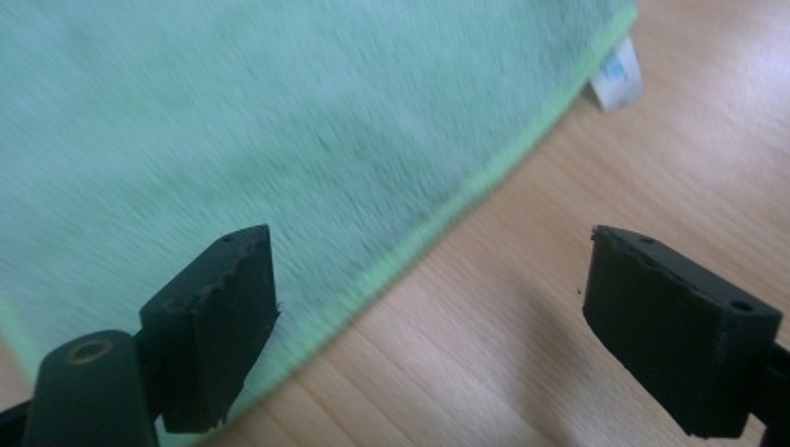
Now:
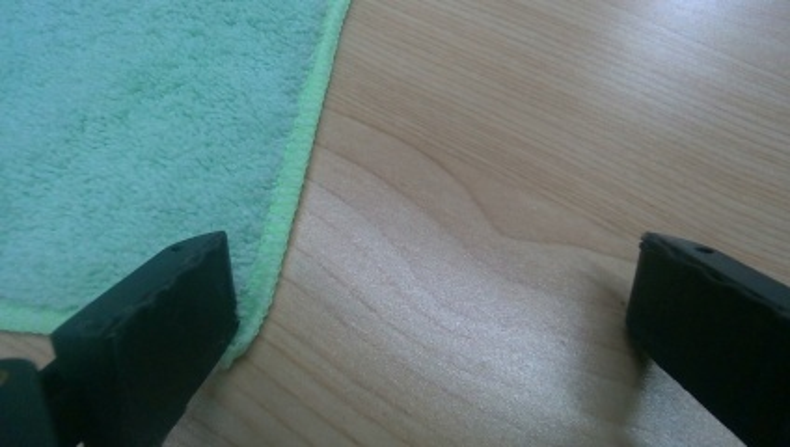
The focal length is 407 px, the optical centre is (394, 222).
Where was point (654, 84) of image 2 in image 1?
out of view
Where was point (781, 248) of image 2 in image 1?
out of view
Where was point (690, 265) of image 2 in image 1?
on the gripper
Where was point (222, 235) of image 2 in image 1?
on the gripper
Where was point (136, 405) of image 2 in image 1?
on the gripper
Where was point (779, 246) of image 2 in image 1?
out of view
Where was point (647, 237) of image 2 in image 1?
on the gripper
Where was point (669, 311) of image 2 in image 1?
on the gripper
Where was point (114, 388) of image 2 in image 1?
on the gripper
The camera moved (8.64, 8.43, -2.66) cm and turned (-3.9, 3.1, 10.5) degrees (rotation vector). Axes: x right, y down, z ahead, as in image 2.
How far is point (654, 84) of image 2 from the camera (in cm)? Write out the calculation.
In image 1: out of view, so can't triangulate
Depth ≈ 12.8 cm
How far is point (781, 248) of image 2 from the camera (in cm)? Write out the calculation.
In image 1: out of view, so can't triangulate
Depth ≈ 10.5 cm
